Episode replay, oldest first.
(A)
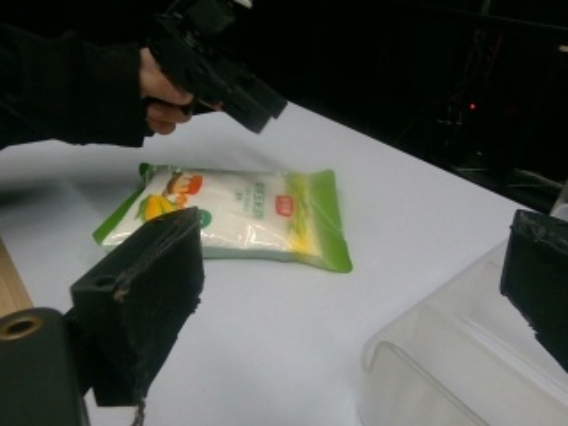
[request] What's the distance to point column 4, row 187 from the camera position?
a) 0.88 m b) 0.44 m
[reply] b) 0.44 m
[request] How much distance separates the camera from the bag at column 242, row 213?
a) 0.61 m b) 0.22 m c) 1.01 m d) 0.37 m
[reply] d) 0.37 m
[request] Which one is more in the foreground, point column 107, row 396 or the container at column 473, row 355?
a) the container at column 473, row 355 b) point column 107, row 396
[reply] b) point column 107, row 396
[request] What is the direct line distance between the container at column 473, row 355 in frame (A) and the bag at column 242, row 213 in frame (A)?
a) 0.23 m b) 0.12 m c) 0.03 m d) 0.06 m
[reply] a) 0.23 m
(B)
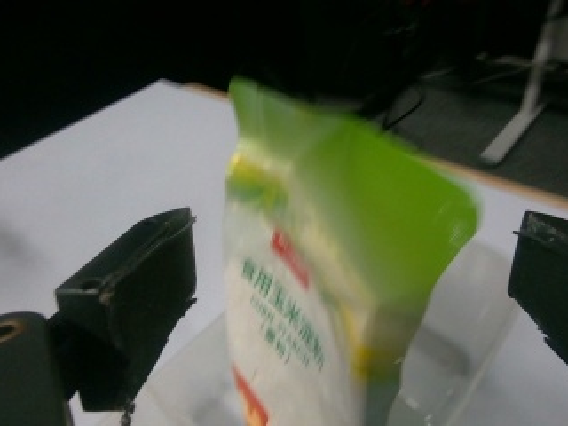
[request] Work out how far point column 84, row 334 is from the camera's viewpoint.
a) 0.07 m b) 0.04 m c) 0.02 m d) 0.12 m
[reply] a) 0.07 m
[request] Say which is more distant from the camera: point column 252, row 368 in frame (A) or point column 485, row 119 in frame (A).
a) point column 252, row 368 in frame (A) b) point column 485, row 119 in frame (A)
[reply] b) point column 485, row 119 in frame (A)
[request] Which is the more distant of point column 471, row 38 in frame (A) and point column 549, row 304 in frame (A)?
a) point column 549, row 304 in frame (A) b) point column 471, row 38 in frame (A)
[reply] b) point column 471, row 38 in frame (A)
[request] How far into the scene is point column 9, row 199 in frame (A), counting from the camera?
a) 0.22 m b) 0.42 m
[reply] b) 0.42 m
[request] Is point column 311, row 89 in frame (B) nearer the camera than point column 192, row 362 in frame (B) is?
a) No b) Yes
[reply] a) No
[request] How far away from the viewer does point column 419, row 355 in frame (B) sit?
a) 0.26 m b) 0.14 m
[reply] a) 0.26 m
